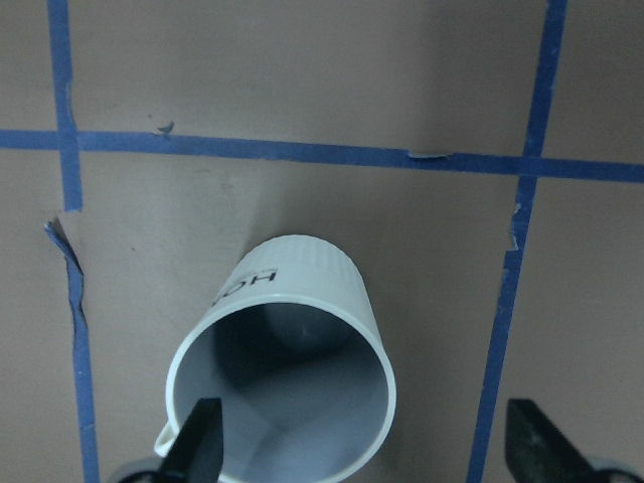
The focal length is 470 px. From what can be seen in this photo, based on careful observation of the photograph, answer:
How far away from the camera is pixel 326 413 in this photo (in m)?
0.220

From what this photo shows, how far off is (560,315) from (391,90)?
157 mm

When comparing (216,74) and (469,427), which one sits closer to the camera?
(216,74)

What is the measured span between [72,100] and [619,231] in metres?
0.293

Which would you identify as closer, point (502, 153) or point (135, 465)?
point (502, 153)

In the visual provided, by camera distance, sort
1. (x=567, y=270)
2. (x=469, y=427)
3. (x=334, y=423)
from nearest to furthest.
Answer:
(x=334, y=423) → (x=567, y=270) → (x=469, y=427)

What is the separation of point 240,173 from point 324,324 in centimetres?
9.4

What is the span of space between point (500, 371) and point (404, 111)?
0.523 ft

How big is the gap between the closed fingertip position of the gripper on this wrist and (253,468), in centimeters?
5.8

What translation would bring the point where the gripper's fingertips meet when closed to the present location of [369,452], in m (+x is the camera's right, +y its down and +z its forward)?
(0.005, 0.021, 0.016)

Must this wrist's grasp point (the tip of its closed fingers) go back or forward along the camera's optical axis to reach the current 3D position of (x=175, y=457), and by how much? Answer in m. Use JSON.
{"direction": "back", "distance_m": 0.048}

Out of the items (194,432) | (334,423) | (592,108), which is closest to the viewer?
(194,432)

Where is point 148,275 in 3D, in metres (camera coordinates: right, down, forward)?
(-0.097, 0.018, 0.258)

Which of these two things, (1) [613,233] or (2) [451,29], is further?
(1) [613,233]

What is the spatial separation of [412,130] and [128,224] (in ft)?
0.517

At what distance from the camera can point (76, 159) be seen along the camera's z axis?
24.1cm

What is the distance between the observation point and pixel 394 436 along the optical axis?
284 mm

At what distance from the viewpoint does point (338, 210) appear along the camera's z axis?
248mm

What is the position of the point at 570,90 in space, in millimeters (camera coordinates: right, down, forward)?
(122, -77, 233)

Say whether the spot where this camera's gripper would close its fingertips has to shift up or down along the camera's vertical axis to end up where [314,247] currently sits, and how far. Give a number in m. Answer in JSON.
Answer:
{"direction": "up", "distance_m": 0.056}

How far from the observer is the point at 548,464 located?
117 millimetres

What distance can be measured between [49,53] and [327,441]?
0.742ft

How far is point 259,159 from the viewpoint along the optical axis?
0.791 feet

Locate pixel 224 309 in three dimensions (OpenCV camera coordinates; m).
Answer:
(-0.034, 0.022, 0.158)

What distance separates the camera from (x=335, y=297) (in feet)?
0.555

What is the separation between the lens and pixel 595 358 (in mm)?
271

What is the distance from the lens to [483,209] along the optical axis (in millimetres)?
248
